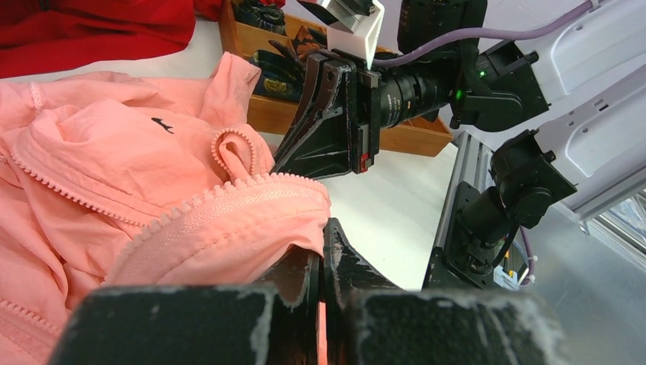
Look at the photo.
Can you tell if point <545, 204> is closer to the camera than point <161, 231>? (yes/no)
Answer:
No.
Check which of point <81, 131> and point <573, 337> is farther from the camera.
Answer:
Point <573, 337>.
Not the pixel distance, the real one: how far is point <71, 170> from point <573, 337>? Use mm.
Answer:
556 millimeters.
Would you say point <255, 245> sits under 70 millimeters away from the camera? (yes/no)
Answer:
No.
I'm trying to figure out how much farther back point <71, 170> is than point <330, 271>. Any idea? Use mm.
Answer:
97 millimeters.
